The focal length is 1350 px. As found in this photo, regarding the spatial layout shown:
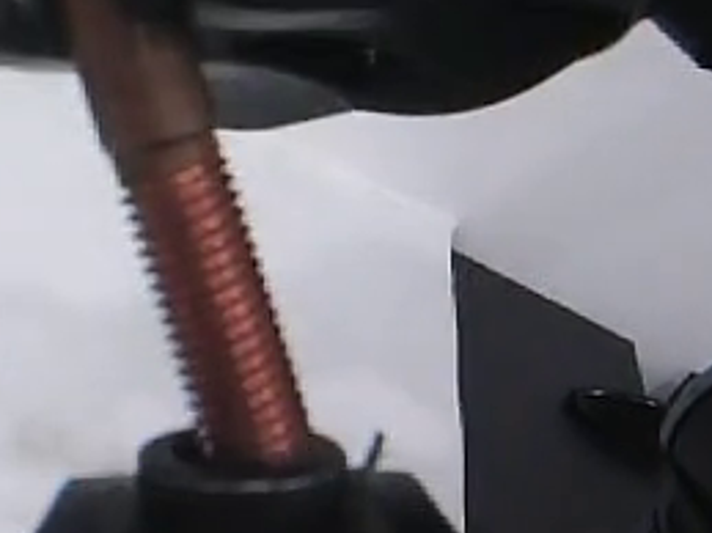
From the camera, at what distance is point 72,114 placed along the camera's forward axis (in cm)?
67.1

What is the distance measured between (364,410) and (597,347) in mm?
203

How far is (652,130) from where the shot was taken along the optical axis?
27.92 inches

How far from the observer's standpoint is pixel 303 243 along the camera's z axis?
0.684 m

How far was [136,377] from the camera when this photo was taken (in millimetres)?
536

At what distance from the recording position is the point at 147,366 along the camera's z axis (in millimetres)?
545

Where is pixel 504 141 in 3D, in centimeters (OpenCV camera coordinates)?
(7.7, -6.6, 72.1)

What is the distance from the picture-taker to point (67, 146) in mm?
646

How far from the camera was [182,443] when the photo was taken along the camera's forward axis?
0.113 meters

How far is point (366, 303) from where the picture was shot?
667 mm

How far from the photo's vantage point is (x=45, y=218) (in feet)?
1.937

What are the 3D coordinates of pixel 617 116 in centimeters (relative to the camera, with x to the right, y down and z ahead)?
(13.2, -7.7, 70.8)

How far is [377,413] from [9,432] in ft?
0.591

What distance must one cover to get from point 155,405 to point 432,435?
138 millimetres

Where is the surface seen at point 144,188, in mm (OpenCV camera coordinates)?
(-17, -6, 108)

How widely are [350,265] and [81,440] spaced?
22.9cm

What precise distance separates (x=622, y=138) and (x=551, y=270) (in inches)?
3.42

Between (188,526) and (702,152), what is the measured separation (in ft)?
2.109
